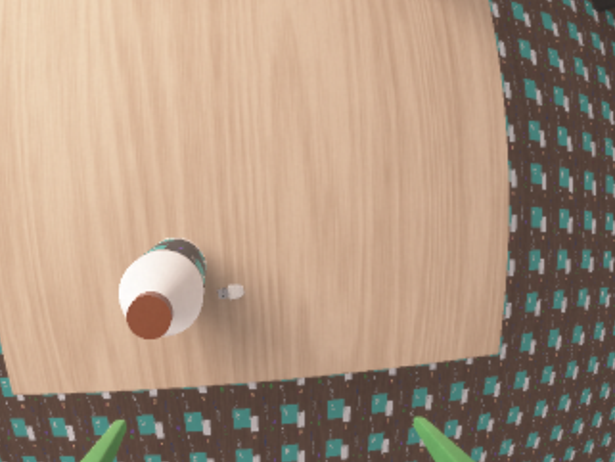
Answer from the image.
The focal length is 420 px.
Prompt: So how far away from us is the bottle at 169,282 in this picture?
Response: 0.29 m

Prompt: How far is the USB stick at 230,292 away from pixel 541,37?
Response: 1.82 m

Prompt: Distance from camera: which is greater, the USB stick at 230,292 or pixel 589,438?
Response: pixel 589,438

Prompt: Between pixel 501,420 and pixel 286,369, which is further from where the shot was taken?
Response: pixel 501,420

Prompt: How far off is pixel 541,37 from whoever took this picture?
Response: 1.55 m

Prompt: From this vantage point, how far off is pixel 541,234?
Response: 1.60 m

